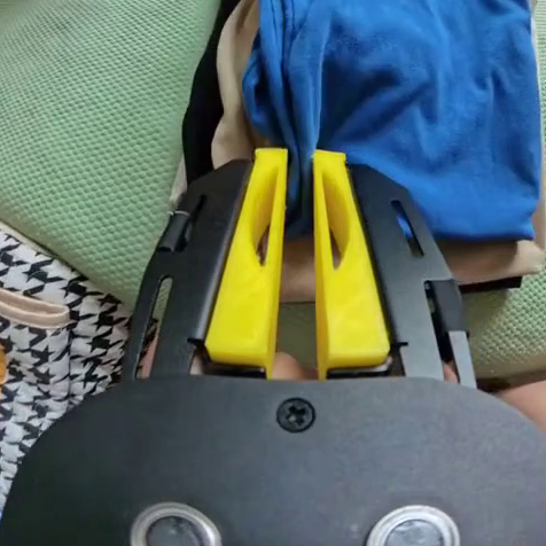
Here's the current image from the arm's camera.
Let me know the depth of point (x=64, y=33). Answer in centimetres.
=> Approx. 27.6 centimetres.
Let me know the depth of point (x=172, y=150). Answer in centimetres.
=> Approx. 26.9 centimetres.
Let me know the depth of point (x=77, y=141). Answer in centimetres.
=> Approx. 26.7 centimetres.
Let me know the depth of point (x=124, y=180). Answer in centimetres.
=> Approx. 26.8 centimetres.
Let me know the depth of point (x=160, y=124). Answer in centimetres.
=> Approx. 27.0 centimetres.
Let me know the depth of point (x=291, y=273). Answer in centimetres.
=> Approx. 18.0 centimetres.
